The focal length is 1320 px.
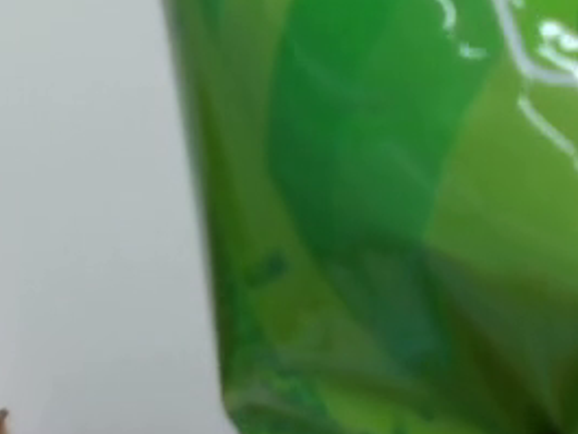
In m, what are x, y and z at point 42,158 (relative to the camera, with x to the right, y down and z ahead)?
(-0.089, -0.021, 0.470)

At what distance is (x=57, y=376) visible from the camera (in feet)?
1.417

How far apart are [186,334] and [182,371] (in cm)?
1.1

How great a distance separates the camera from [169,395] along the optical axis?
0.400 meters

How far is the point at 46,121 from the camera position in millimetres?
474

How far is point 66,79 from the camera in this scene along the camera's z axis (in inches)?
18.64

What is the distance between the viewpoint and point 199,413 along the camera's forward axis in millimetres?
391

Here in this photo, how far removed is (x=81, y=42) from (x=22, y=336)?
10.9cm

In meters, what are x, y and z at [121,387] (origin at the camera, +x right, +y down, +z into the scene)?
(-0.053, 0.053, 0.413)

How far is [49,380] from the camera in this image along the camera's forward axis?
43.3cm

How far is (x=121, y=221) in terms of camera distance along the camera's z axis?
0.436 metres

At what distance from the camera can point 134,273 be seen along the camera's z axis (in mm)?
425

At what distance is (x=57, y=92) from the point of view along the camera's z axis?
475mm

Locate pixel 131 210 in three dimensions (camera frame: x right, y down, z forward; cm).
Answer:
(-5.2, -0.2, 43.5)
